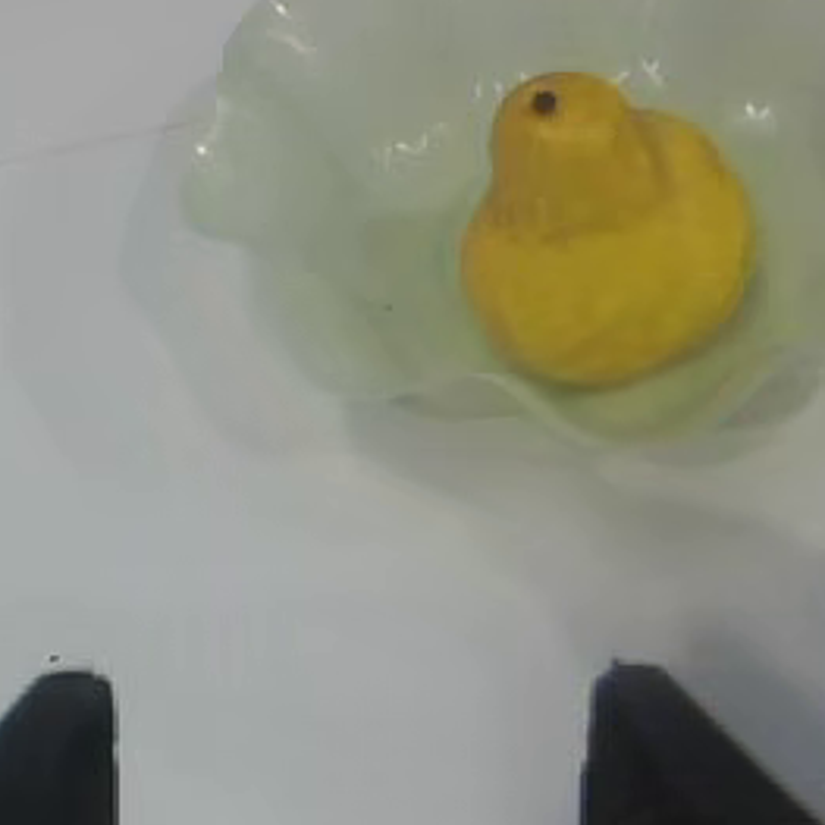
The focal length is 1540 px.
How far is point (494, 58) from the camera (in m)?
0.478
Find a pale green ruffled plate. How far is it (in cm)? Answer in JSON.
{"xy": [349, 20], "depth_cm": 45.8}
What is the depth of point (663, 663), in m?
0.362
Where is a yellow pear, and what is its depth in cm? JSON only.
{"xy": [600, 236], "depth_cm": 37.0}
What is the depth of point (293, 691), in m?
0.369
